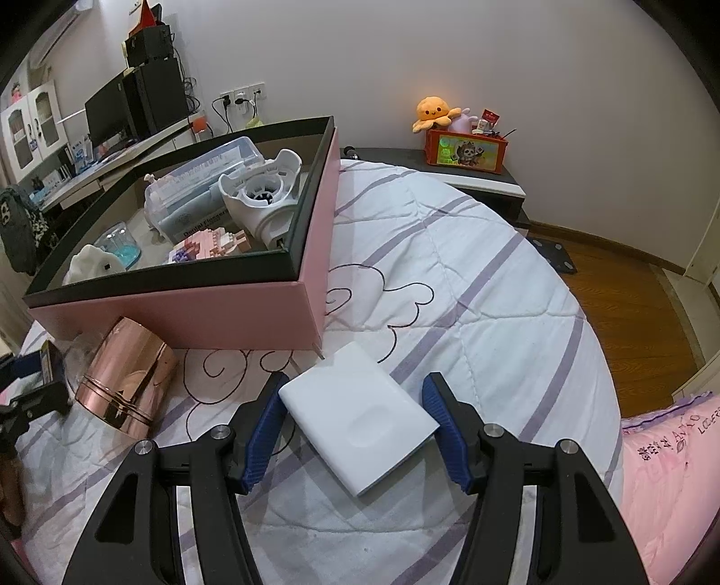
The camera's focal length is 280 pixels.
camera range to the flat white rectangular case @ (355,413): 9.1 centimetres
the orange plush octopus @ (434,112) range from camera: 84.5 centimetres
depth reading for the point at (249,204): 15.1 centimetres
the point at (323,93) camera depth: 95.9 centimetres
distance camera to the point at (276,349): 13.4 centimetres
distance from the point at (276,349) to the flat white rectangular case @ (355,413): 6.0 centimetres
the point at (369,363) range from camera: 10.4 centimetres
